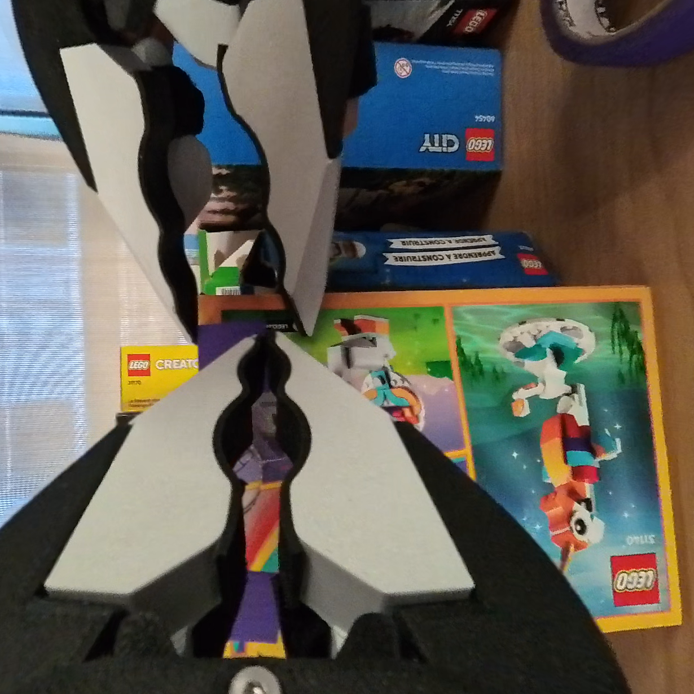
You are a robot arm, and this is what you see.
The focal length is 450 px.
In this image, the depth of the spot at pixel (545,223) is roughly 28.4cm.
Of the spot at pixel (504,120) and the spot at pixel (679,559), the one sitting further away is the spot at pixel (504,120).
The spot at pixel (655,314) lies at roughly 22.3cm from the camera.
